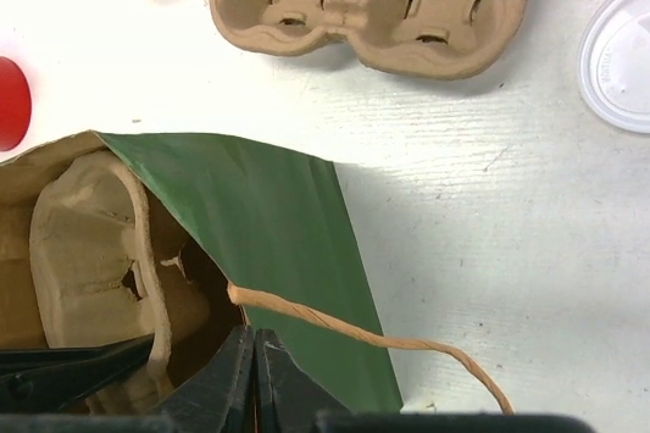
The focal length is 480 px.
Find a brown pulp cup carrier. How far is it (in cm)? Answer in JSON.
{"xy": [433, 32], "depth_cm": 32.4}
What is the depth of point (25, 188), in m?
0.228
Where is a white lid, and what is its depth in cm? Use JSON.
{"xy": [618, 42], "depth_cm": 28.8}
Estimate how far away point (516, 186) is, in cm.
33.0
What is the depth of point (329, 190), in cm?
35.7
